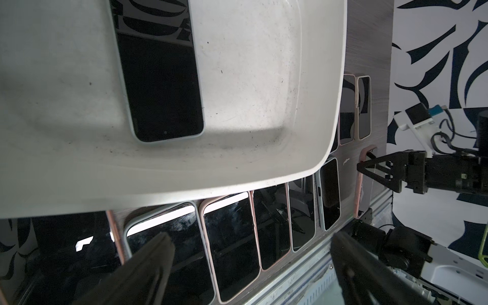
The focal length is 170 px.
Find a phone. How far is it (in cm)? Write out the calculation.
Position in the image: (153, 28)
Edges: (122, 72), (195, 62)
Apparent span = sqrt((195 - 122)**2 + (72 - 62)**2) = 74 px
Actual span ~ 7.2 cm
Depth = focal length * actual span / apparent span = 170 * 7.2 / 74 = 16.5 cm
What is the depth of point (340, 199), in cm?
42.9
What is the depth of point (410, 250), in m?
0.351
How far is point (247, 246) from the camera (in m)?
0.265
